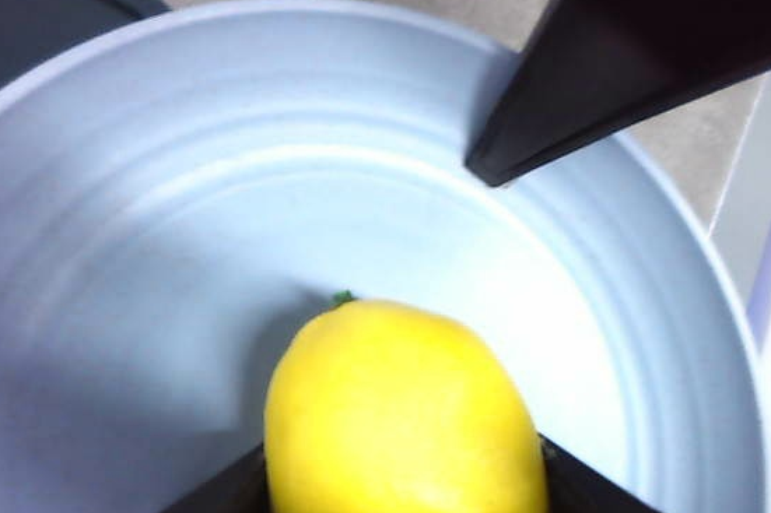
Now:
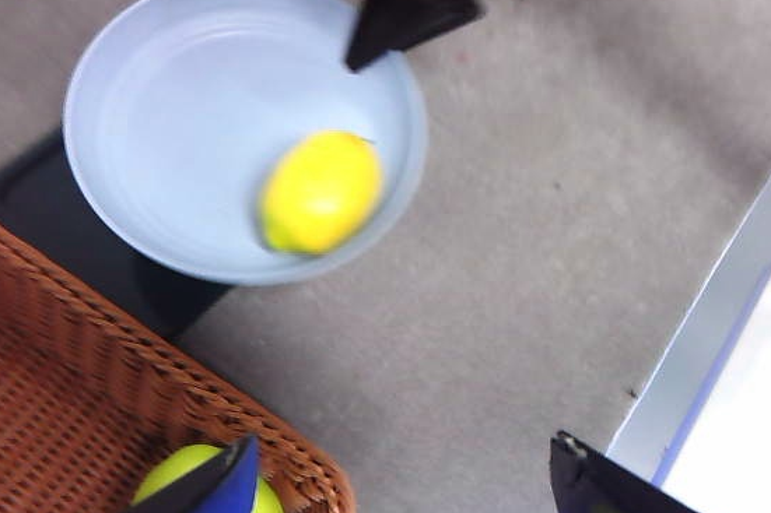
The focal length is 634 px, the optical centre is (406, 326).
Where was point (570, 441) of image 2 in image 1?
on the gripper
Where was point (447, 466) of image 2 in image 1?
out of view
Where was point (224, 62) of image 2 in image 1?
out of view
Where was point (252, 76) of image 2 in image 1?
out of view
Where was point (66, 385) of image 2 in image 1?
out of view
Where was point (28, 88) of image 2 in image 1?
out of view
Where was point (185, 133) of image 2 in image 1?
out of view
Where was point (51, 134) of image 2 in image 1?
out of view
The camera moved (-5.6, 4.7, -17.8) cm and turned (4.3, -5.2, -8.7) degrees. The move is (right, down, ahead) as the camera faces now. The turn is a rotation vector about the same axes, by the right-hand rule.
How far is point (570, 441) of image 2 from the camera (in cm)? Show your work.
In image 1: it moves with the camera, so can't triangulate
Depth by eye ≈ 11.0 cm
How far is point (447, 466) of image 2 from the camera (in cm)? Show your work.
In image 1: out of view, so can't triangulate
Depth by eye ≈ 38.8 cm
